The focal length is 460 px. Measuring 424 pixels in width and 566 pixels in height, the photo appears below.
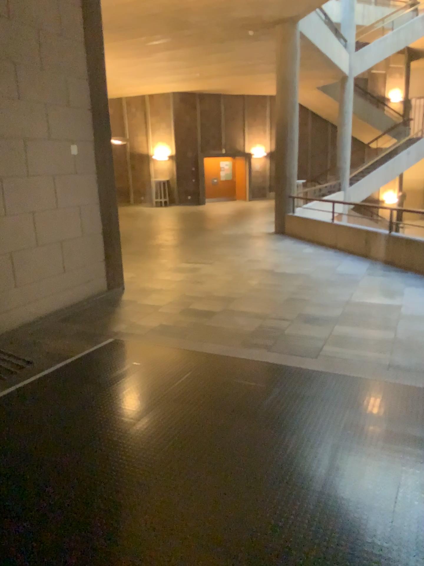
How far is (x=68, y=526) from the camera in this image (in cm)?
208

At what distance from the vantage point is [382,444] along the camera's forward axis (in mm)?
2762

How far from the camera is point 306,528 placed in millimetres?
2080

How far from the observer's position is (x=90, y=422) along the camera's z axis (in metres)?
3.02

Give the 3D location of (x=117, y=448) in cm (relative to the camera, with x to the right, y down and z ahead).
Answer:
(-55, 101, 272)

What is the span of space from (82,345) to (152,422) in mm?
1793

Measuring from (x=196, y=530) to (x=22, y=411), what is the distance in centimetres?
172

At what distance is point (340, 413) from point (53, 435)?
188cm

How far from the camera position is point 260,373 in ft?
12.6

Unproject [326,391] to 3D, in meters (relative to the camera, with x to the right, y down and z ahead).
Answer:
(0.87, 0.86, 3.48)

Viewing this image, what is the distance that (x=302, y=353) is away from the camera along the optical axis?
4.27 metres

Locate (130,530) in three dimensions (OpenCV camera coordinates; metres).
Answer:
(-0.36, 1.13, 2.06)

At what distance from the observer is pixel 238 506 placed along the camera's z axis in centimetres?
221

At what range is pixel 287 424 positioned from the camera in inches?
117

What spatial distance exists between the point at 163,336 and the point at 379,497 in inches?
113

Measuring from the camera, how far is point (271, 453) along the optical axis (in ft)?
8.71
